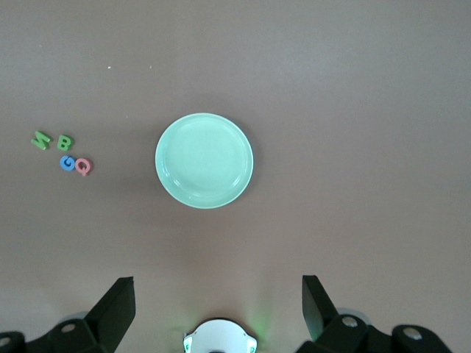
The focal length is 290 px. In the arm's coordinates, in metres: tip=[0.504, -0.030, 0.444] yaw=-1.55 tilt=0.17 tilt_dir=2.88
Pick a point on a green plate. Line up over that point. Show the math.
Green plate: pixel (203, 154)
Where the gripper would land: (239, 148)
Error right in the picture ≈ -0.076 m
Error up in the picture ≈ -0.013 m
Picture right, in the arm's axes = (cos(yaw), sin(yaw)) = (cos(-1.55), sin(-1.55)) = (0.021, -1.000)
Picture up, in the arm's axes = (-sin(yaw), cos(yaw)) = (1.000, 0.021)
Move = error right · picture right + error up · picture up = -0.076 · (0.021, -1.000) + (-0.013) · (1.000, 0.021) = (-0.015, 0.076) m
New position = tip + move = (0.504, -0.030) + (-0.015, 0.076) = (0.489, 0.046) m
Length of the move = √((-0.015)² + 0.076²) = 0.077 m
Lined up before moving (within 0.02 m)? 0.077 ≥ 0.02, so no
